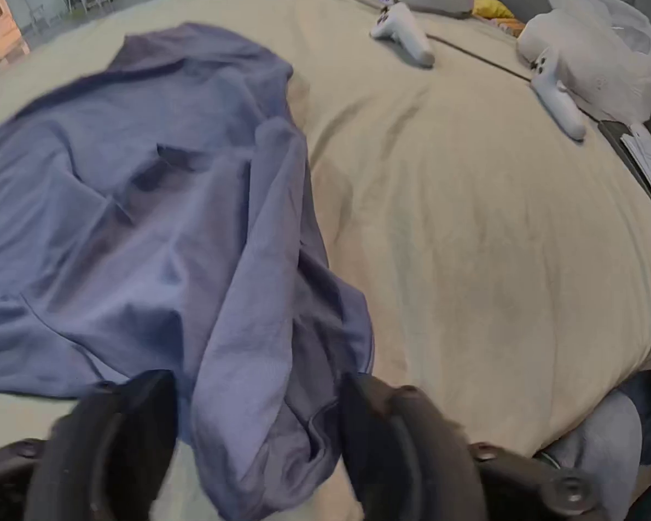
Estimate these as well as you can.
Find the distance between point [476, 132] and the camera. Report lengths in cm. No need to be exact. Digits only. 25
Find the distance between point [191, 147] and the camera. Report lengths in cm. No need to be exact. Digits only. 25
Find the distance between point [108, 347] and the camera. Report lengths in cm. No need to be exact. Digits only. 16
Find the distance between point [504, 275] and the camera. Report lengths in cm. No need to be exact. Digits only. 18
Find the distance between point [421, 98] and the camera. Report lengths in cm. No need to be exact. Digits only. 27
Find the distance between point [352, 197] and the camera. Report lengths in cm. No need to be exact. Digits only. 20
